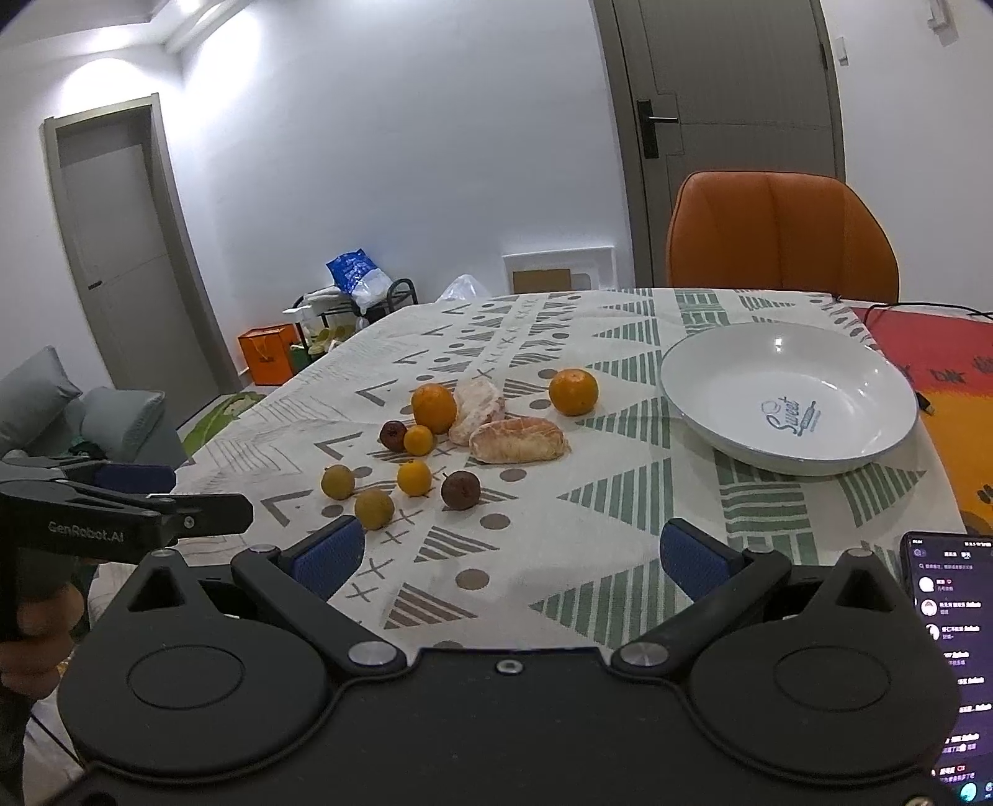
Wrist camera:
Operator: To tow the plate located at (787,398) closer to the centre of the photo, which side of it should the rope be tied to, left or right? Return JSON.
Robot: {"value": "left"}
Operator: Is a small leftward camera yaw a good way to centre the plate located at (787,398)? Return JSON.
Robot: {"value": "no"}
